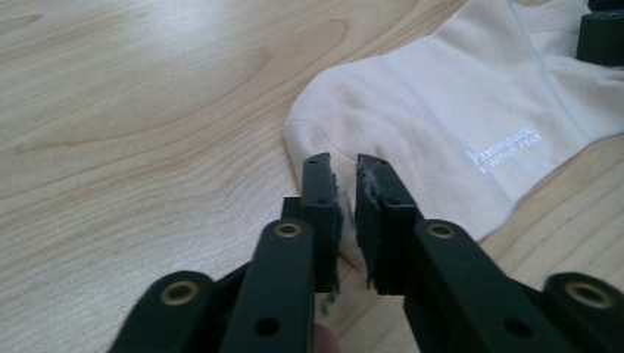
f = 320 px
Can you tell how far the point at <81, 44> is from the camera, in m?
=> about 0.129 metres
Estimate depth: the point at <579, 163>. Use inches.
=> about 5.4 inches
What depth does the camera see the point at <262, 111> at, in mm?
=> about 127 millimetres
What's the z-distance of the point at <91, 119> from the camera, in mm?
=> about 117 millimetres
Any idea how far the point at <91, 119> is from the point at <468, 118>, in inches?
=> about 5.9 inches
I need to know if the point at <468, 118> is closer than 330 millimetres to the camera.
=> yes
